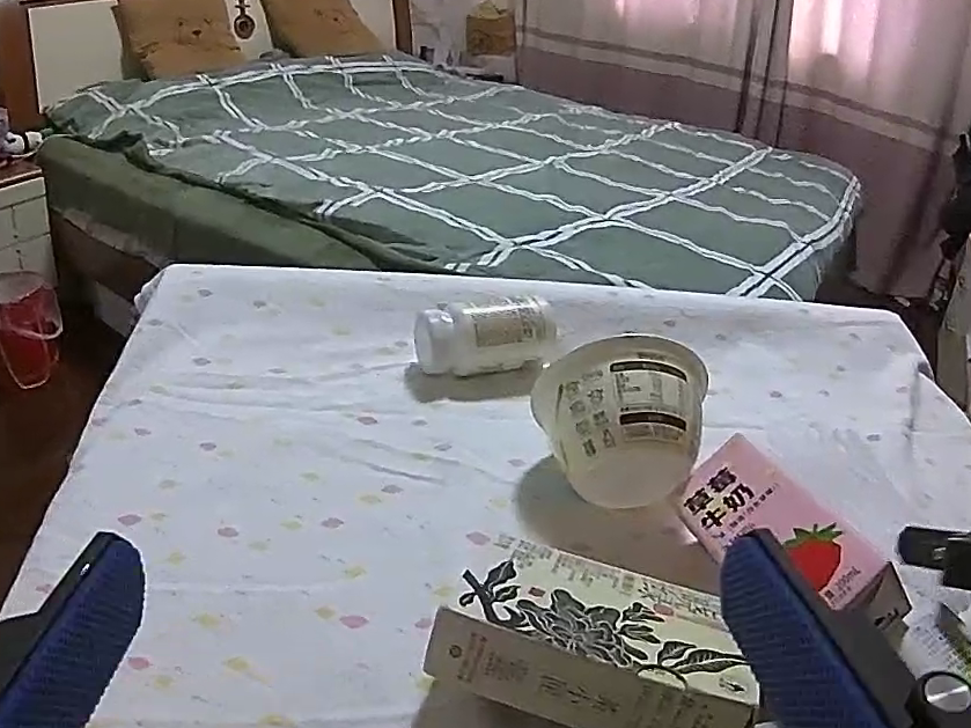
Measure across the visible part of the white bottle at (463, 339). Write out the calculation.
Real size ~ 8.9 cm
Edges: (413, 343), (555, 334)
Size in the image = sqrt((555 - 413)**2 + (343 - 334)**2) = 142 px
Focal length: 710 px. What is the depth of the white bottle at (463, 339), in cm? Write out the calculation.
Distance = focal length * real size / size in the image = 710 * 8.9 / 142 = 44.5 cm
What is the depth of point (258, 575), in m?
0.299
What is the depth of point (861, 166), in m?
2.516
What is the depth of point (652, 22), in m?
2.967
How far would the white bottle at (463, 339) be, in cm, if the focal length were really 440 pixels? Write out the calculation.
Distance = focal length * real size / size in the image = 440 * 8.9 / 142 = 27.6 cm
